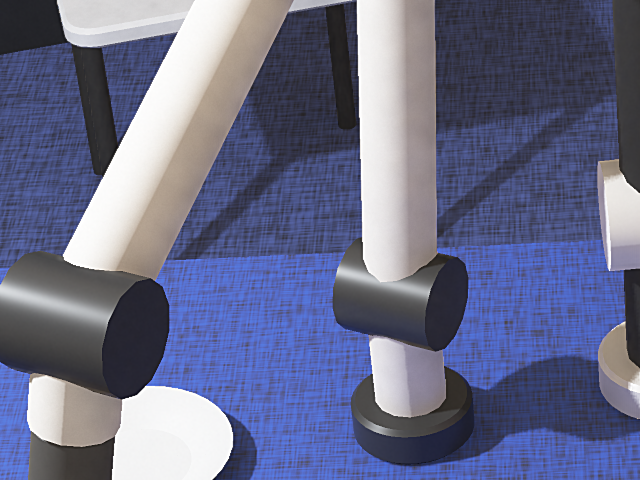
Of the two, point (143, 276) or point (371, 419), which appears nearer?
point (143, 276)

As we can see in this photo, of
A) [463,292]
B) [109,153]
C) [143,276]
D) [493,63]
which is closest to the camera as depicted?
[143,276]

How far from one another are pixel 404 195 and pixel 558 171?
187.1 centimetres

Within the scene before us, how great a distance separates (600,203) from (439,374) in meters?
0.19

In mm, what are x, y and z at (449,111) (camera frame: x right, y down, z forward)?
(198, -197, 4011)

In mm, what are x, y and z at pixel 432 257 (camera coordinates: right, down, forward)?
(87, 14, 2035)

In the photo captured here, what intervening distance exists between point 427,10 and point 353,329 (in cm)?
28.1

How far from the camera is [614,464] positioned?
6.823ft

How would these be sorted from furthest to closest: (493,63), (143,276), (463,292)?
(493,63), (463,292), (143,276)

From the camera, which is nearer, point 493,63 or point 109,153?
point 109,153

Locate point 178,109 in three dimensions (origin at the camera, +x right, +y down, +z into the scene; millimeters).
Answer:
(-89, -82, 1653)

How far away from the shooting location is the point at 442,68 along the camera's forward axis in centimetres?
412.0

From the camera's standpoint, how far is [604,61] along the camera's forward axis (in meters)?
4.09

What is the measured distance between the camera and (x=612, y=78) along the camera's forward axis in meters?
4.04

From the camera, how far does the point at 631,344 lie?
212.0 centimetres

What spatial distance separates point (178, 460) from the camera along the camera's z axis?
213.2cm

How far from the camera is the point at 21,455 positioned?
2.16 meters

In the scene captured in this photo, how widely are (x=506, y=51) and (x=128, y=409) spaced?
2.06 meters

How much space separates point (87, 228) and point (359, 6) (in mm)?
408

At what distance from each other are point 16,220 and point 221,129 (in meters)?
2.24

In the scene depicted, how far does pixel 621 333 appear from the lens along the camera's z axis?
216.3cm

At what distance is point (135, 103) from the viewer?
412.4cm

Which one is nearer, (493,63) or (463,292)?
(463,292)
